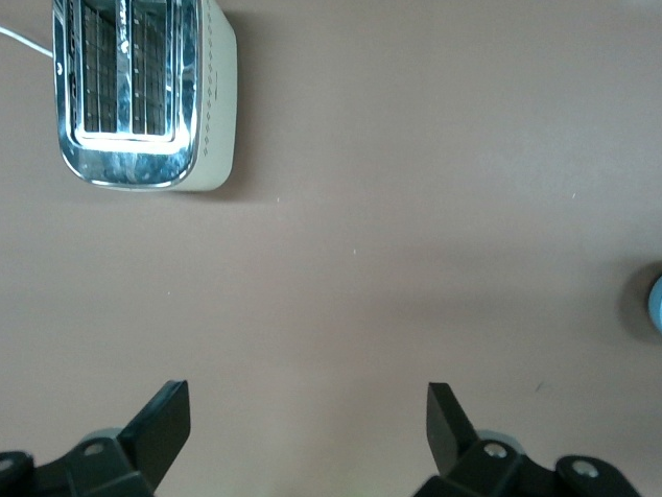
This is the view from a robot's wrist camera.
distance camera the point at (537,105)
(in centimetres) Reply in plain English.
From the viewpoint of this photo, the point at (537,105) is 59 cm away.

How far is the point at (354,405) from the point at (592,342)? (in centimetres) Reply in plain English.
The point at (592,342) lies at a distance from the point at (354,405) of about 39 cm.

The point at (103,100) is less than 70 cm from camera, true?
Yes

